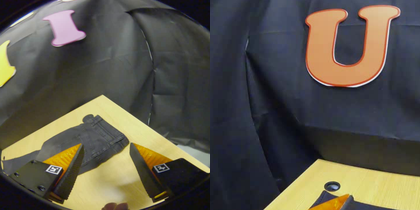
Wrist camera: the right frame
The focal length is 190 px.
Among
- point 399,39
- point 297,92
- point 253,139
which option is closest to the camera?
point 399,39

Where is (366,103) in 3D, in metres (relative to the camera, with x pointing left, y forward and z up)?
(-0.150, 0.526, 0.006)

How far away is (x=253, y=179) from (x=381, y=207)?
61.3 centimetres

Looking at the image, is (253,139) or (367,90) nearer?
(367,90)

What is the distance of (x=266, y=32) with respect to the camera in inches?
26.78

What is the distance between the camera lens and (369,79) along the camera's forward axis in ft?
1.67

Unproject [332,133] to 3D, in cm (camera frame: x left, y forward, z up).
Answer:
(-5.7, 61.4, -10.6)

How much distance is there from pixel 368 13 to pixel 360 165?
0.60m

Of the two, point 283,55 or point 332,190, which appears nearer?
point 332,190

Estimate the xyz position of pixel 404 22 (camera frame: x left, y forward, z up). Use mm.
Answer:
(-218, 430, 277)

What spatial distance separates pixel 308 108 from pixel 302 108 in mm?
25

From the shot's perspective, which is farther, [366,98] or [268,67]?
[268,67]

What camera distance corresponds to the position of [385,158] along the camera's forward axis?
548mm

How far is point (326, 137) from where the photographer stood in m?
0.64

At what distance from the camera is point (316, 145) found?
0.70 metres

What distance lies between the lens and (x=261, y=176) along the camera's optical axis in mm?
797

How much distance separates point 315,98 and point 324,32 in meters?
0.25

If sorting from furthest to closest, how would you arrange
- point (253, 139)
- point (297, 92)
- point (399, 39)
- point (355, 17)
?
point (253, 139)
point (297, 92)
point (355, 17)
point (399, 39)

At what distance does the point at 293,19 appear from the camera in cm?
63.5

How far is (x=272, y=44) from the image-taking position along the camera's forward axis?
26.68 inches

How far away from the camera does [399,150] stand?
50.4cm

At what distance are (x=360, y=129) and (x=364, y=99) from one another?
106mm

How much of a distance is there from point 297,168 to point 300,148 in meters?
0.13
